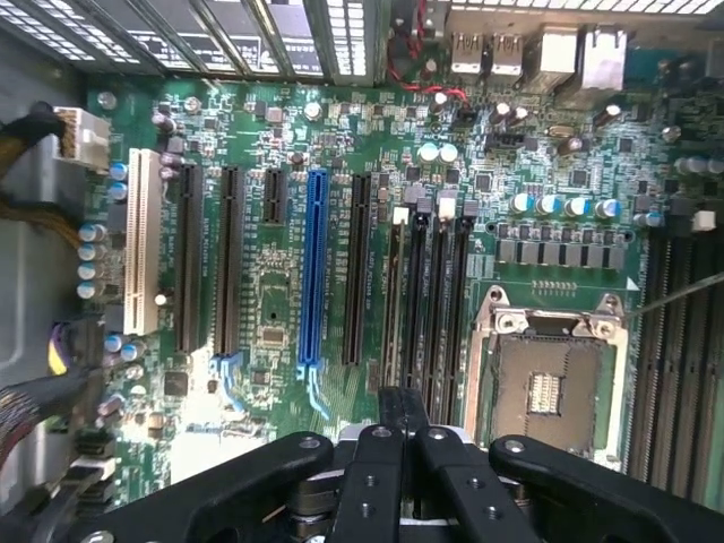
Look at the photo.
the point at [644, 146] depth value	21.0 centimeters
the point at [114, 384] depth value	22.0 centimeters
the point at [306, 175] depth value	21.3 centimeters
